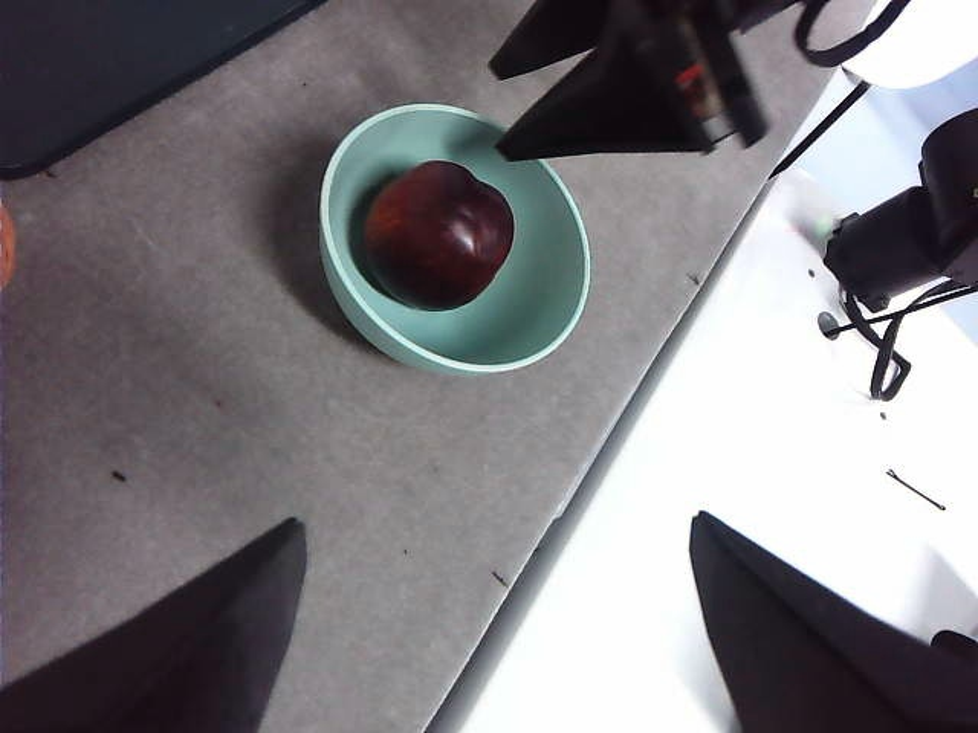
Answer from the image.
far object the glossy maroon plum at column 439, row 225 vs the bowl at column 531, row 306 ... the bowl
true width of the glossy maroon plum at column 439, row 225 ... 6cm
